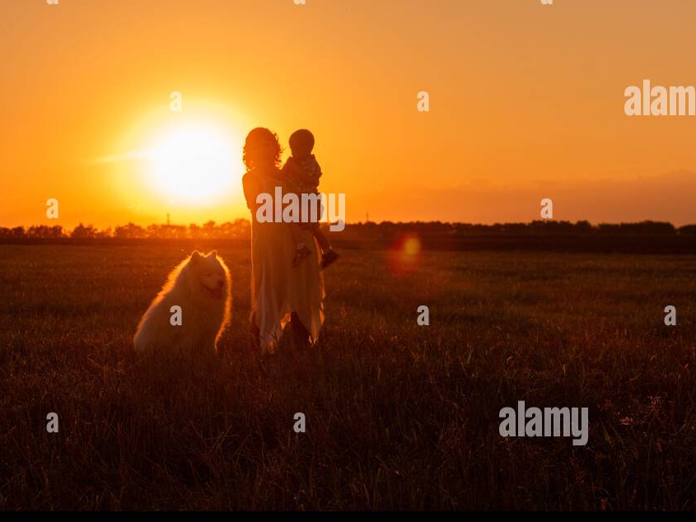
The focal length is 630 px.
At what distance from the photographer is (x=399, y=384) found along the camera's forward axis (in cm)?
589

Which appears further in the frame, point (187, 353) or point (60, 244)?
point (60, 244)

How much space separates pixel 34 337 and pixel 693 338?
9631 mm

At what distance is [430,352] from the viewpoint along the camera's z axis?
25.1 ft

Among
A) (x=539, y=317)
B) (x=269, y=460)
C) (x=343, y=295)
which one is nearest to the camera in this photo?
(x=269, y=460)

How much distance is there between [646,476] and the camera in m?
4.02

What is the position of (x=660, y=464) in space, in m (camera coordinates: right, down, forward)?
(1.96, 1.28, 4.18)

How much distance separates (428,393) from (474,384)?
61cm

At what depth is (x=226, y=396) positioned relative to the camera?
5.40 m

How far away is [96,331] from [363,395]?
542 cm

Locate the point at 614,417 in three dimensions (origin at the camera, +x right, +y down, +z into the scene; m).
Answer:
(2.18, 1.28, 5.40)

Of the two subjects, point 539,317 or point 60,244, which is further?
point 60,244

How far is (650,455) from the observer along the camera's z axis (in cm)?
428

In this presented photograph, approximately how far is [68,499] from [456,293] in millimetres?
13548

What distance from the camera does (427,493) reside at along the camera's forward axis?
11.9 ft

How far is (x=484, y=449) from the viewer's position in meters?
4.39

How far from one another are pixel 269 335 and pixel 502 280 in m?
15.9

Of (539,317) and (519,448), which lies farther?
(539,317)

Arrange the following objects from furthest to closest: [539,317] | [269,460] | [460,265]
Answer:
[460,265], [539,317], [269,460]

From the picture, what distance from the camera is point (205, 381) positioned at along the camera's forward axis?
5712 mm

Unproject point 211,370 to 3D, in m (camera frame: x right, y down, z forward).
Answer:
(-1.38, 1.11, 6.33)

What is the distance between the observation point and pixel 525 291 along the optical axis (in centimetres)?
1788

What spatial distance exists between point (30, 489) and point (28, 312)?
29.2 feet
